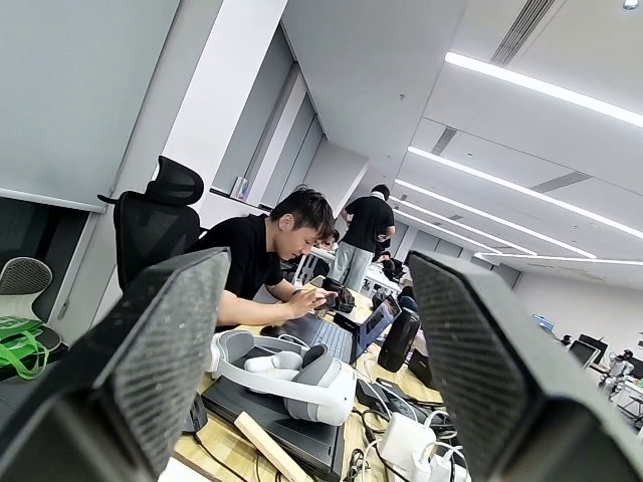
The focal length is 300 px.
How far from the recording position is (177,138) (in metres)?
1.362

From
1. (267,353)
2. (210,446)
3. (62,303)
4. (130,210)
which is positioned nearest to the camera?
(210,446)

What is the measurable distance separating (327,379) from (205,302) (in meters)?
0.558

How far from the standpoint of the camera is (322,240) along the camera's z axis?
1.075m

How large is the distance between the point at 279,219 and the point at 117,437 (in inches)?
40.61

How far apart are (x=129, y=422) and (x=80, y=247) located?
168.1 centimetres

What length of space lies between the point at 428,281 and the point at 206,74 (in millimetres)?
1595

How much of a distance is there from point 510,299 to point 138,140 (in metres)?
1.587

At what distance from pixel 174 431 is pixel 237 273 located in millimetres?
981

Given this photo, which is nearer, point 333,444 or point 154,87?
point 333,444

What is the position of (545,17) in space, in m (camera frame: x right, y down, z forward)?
(1.299, -1.325, 1.726)

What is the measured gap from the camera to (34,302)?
1374 mm

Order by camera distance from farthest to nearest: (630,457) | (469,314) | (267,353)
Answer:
(267,353) → (469,314) → (630,457)

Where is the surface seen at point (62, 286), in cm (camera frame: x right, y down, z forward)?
(-114.7, 17.5, 136.2)

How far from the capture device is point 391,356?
106.8cm

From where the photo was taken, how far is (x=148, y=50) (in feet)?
4.135

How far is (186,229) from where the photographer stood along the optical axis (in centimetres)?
121.7

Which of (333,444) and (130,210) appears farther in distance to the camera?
(130,210)

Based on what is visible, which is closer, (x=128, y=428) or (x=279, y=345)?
(x=128, y=428)

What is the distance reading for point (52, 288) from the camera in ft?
4.472

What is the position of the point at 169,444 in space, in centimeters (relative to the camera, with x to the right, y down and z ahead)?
(-3.4, 4.4, 6.8)

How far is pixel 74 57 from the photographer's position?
3.349ft

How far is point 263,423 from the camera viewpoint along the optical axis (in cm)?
52.9
